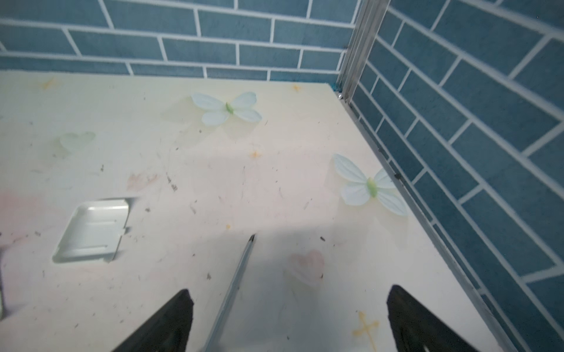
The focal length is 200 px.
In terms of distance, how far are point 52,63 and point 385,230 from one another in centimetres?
55.4

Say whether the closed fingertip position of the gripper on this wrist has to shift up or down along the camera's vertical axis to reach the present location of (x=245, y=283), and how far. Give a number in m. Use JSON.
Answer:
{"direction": "down", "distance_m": 0.031}

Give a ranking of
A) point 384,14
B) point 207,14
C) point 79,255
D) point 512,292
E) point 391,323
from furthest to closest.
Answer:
point 384,14, point 207,14, point 512,292, point 79,255, point 391,323

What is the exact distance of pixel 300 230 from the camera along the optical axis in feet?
0.699

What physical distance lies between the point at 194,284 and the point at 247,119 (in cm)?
22.5

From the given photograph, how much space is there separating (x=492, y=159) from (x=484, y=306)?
16.7 centimetres

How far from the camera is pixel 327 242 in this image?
21.0 cm

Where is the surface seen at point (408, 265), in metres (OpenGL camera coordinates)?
(0.128, -0.079, -0.209)

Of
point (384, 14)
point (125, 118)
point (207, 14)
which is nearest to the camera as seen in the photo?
point (125, 118)

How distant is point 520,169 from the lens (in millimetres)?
200

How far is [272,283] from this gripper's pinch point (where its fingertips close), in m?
0.090

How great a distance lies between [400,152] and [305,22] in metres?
0.277

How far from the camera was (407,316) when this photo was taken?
7.7cm

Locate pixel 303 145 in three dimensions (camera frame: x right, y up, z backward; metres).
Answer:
(0.026, 0.054, -0.296)

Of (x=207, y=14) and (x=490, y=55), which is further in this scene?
(x=207, y=14)

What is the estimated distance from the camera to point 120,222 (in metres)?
0.187

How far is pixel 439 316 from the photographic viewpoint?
18.4 centimetres

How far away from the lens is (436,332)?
0.065 m

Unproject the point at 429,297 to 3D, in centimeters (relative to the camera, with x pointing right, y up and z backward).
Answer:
(13.8, -10.3, -19.3)

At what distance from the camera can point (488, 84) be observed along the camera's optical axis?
219 mm

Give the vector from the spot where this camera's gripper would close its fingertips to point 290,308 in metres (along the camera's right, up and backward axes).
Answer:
(0.004, -0.048, -0.074)

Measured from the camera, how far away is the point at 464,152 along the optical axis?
0.248m

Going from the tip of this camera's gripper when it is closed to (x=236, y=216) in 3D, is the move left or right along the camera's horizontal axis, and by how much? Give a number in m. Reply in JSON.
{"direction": "left", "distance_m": 0.052}

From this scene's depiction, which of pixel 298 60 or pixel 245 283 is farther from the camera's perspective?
pixel 298 60

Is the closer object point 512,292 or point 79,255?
point 79,255

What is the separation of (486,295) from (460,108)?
217 millimetres

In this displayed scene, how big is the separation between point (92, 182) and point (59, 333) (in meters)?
0.129
